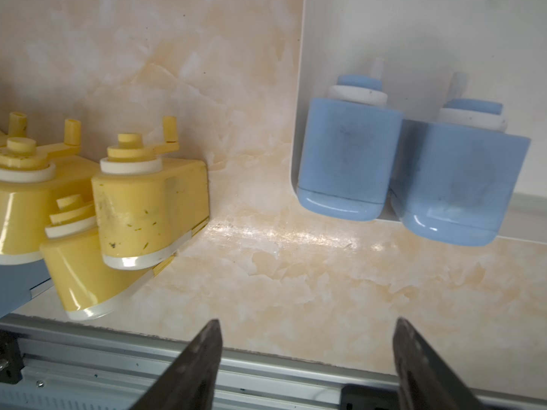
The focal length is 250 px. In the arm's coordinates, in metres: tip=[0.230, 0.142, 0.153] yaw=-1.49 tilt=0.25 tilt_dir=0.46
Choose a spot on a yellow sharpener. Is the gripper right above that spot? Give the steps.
Yellow sharpener: pixel (148, 189)
Where the gripper would land: (324, 213)
Gap right in the image ≈ -0.115 m
Gap up in the image ≈ 0.034 m
Image right, in the arm's axes = (cos(yaw), sin(yaw)) = (cos(-1.49), sin(-1.49)) = (0.081, -0.997)
Image up, in the arm's axes = (-sin(yaw), cos(yaw)) = (0.997, 0.081)
Move = gap right * image right + gap up * image up = -0.115 * (0.081, -0.997) + 0.034 * (0.997, 0.081) = (0.025, 0.117) m
Goal = tip + move = (0.230, 0.142) + (0.025, 0.117) = (0.255, 0.259) m
Distance to move = sqrt(0.025^2 + 0.117^2) = 0.120 m
Lined up (within 0.02 m)? 0.120 >= 0.02, so no
